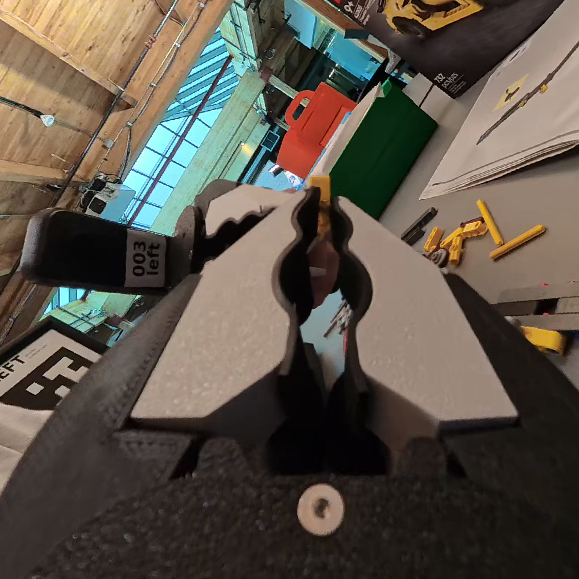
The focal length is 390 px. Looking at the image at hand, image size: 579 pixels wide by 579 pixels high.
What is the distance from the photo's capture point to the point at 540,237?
0.204m

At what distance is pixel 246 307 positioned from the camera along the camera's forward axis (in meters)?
0.089

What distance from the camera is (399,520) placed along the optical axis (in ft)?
0.169

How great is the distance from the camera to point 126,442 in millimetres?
68

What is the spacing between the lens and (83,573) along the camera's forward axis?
0.170ft

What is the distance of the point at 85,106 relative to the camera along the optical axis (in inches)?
184.13

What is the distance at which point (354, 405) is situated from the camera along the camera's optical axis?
0.255ft

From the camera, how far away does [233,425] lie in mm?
71

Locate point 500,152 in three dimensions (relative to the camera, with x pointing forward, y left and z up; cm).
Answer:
(28.7, -17.2, 11.1)

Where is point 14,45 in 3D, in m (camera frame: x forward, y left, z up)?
(3.356, 2.312, 2.100)

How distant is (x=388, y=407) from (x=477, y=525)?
0.073 feet

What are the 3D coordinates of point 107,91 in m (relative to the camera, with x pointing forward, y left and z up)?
(4.798, 2.198, 2.470)

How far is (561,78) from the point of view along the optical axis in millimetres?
250

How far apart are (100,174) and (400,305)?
564.4 cm
